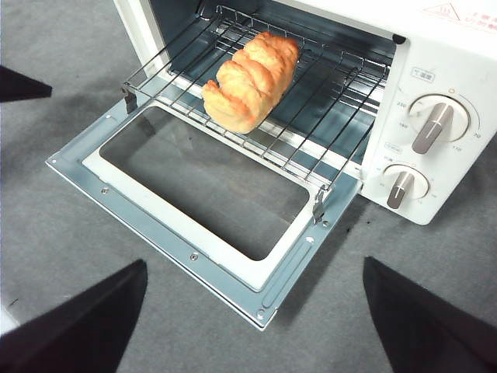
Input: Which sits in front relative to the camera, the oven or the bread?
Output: Looks like the oven.
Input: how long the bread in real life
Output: around 11.0 centimetres
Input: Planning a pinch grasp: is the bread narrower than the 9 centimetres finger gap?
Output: Yes.
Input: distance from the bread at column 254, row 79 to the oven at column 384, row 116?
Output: roughly 12.0 centimetres
